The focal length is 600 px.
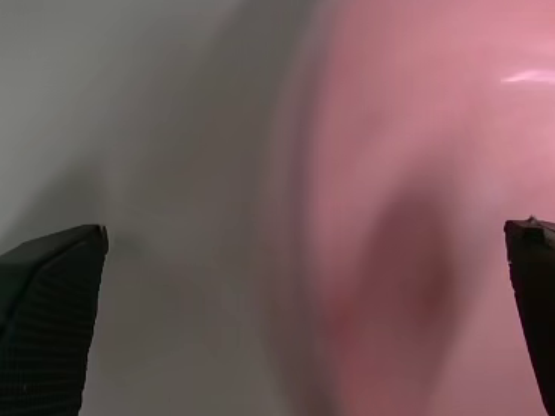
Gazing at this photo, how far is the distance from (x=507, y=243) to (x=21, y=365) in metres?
0.079

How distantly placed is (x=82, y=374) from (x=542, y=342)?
7.0 cm

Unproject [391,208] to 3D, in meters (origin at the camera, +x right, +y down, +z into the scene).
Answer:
(0.022, 0.000, 0.118)

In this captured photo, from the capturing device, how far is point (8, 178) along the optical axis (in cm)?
11.2

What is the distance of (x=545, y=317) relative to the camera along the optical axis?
0.091 meters

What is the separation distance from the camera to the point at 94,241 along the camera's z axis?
0.319 ft

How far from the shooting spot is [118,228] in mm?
112

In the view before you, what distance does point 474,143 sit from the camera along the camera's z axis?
0.126 meters

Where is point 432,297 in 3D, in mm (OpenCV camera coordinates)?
(29, 17, 114)

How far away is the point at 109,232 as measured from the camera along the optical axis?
0.111 metres

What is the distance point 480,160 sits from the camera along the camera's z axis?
0.126 metres

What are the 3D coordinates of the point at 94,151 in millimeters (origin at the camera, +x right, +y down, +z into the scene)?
(-37, -11, 118)

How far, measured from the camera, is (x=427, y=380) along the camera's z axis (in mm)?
107

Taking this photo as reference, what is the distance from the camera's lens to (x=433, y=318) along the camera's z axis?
0.112 meters
